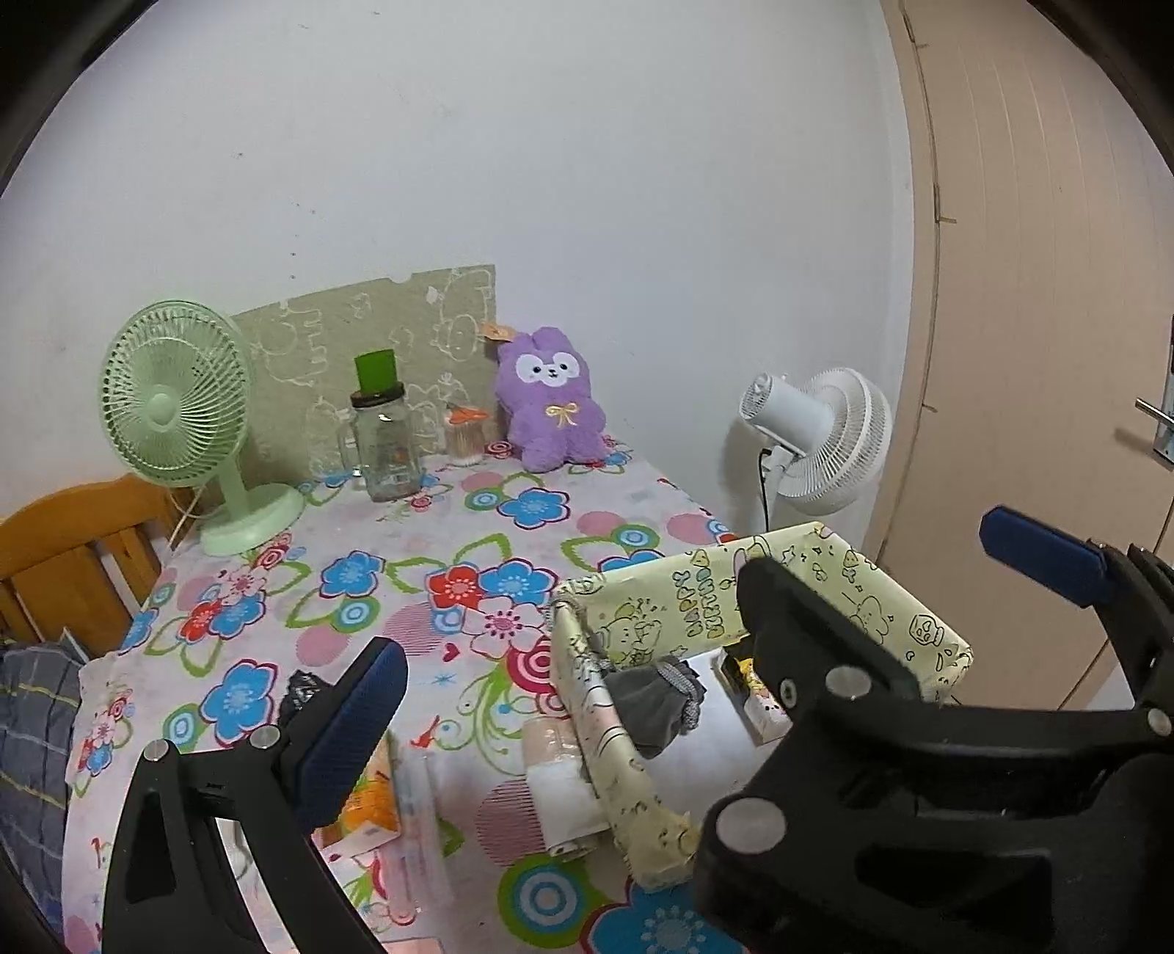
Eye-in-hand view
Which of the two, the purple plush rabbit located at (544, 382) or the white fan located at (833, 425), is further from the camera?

white fan

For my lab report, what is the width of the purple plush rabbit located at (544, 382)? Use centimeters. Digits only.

11.9

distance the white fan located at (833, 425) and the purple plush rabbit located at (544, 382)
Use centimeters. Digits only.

50.1

